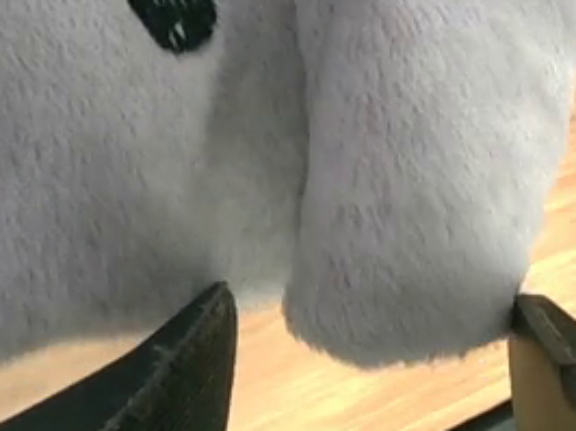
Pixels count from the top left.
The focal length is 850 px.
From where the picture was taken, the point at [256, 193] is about 15.3cm away.
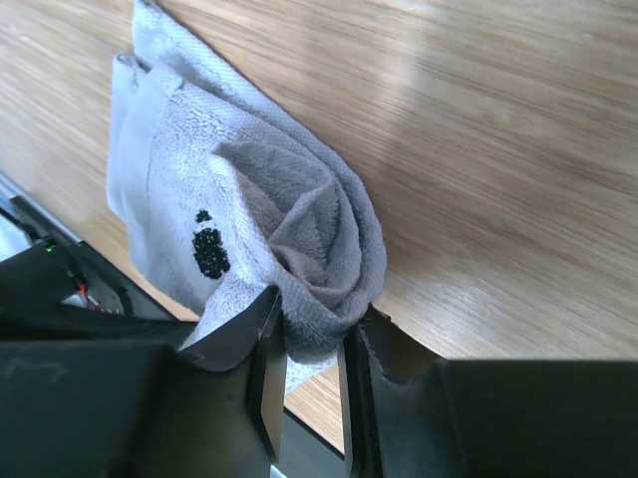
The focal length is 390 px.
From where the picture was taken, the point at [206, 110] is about 14.3cm away.
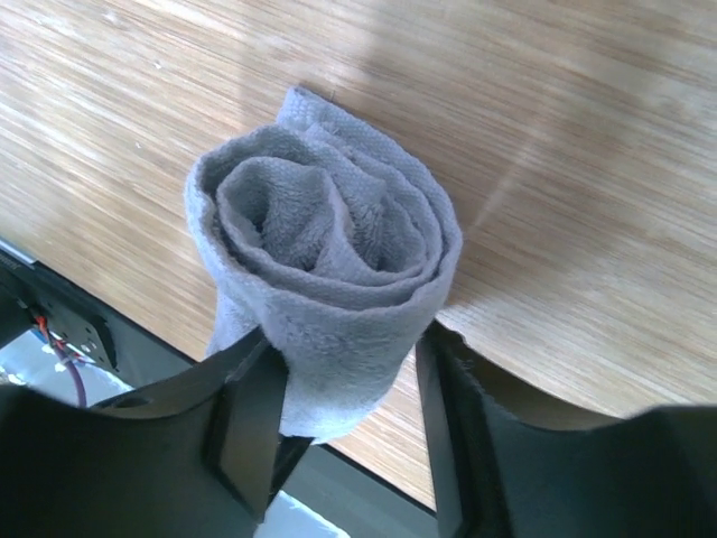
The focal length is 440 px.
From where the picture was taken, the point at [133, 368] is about 34.8cm away.
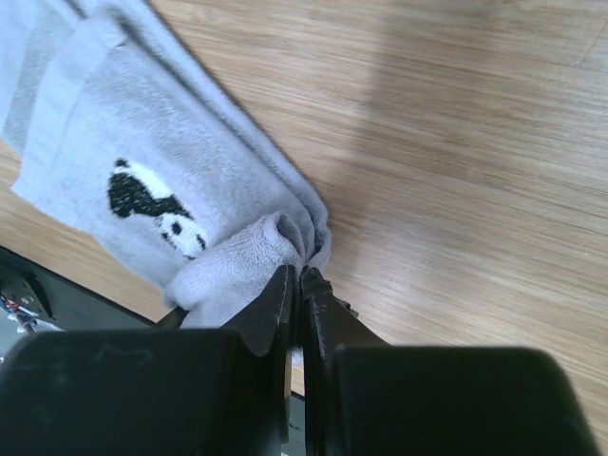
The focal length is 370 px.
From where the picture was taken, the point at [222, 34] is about 13.4cm away.
